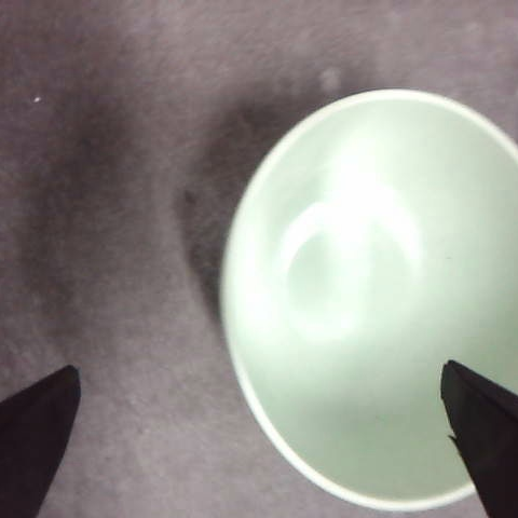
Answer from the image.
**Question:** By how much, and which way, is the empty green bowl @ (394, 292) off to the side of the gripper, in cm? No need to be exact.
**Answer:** Right 6 centimetres

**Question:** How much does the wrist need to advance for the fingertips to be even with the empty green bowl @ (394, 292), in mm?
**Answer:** 89 millimetres

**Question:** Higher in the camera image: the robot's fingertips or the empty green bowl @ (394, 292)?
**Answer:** The empty green bowl @ (394, 292)

